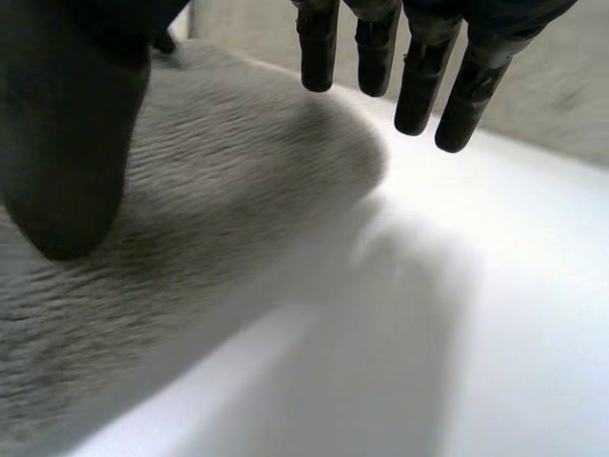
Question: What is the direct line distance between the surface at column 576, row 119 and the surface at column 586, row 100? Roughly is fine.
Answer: My estimate is 3 centimetres.

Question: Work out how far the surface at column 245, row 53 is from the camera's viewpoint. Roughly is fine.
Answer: Depth: 81 centimetres.

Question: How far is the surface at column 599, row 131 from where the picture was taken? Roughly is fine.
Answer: 51 centimetres, roughly.

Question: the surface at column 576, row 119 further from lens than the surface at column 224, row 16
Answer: Nope

